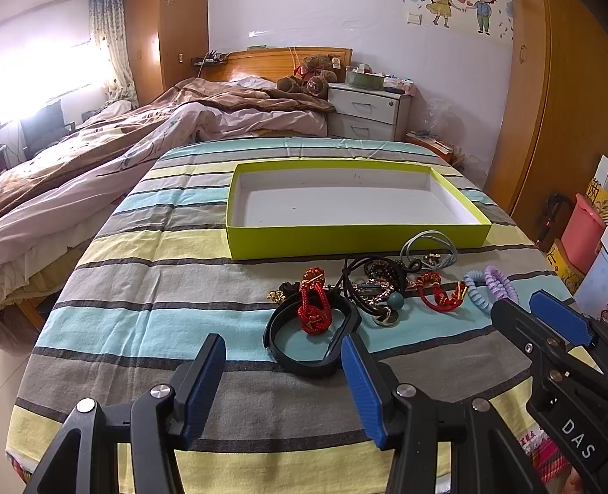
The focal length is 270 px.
The image puts point 102,153 at a depth of 67.2 centimeters.
The scene depth at point 63,352 is 12.9 centimeters.
A string stretched from point 102,153 to point 63,352 would measure 83.6 centimeters.
